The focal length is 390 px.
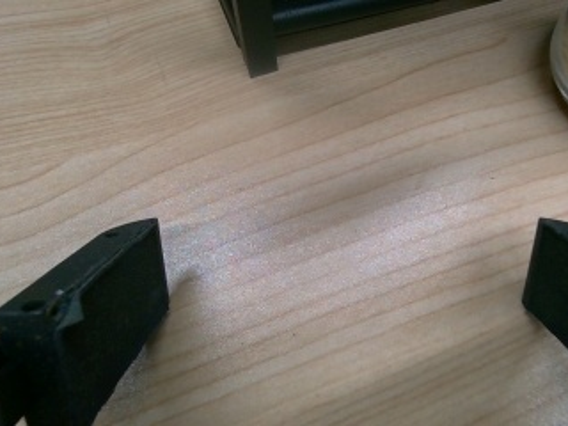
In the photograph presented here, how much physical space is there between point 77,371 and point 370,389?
83 mm

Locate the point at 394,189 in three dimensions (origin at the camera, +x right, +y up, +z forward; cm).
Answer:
(4.2, 0.9, 14.2)

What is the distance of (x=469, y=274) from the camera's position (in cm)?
12.8

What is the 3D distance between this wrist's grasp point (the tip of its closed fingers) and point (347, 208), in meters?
0.029

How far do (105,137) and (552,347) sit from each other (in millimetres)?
176

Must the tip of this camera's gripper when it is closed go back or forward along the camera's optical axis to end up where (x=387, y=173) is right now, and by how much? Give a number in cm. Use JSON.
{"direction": "forward", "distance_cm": 3.2}

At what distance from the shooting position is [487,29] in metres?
0.168

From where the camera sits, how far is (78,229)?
141mm

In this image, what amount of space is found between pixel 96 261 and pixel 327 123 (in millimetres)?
105

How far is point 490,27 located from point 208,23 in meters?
0.129

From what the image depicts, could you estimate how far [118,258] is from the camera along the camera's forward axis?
0.079m

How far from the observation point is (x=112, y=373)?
0.253 feet

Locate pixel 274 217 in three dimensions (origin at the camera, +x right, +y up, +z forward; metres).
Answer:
(-0.003, -0.002, 0.139)

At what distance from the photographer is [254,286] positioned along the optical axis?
0.427ft

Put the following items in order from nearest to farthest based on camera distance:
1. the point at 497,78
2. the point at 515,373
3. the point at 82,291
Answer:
the point at 82,291
the point at 515,373
the point at 497,78

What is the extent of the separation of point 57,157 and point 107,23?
0.237 feet

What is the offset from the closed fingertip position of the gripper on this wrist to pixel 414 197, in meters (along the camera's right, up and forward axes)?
(0.032, 0.013, 0.027)

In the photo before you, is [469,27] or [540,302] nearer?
[540,302]

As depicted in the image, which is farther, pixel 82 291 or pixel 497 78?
pixel 497 78

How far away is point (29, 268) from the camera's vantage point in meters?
0.136

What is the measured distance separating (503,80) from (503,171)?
1.71 inches

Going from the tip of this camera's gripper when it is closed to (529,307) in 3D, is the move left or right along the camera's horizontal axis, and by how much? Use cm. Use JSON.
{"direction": "right", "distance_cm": 4.9}

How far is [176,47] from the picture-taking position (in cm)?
17.4

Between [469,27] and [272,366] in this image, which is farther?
[469,27]

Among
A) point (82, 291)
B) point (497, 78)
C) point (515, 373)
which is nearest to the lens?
point (82, 291)

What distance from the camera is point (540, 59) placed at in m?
0.160

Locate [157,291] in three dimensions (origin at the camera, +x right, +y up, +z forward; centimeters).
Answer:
(-3.0, -1.9, 9.4)
